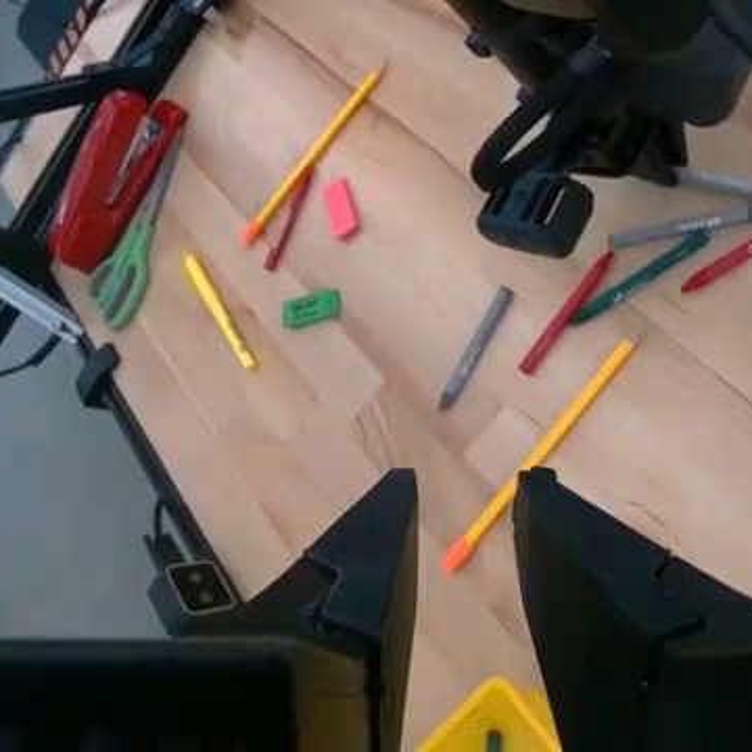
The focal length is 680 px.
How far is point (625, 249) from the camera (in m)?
0.39
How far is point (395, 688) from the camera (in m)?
0.08
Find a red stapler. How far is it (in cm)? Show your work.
Position in the image: (132, 132)
Edge pixels: (61, 262), (146, 104)
Size in the image = √((146 − 61)² + (262 − 104)²) = 179 px
Real size ≈ 16.6 cm
Distance from the camera = focal length × real size ÷ size in the image = 680 × 16.6 ÷ 179 = 63.1 cm
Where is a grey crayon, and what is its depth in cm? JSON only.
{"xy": [504, 295], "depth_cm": 42.4}
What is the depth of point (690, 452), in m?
0.35
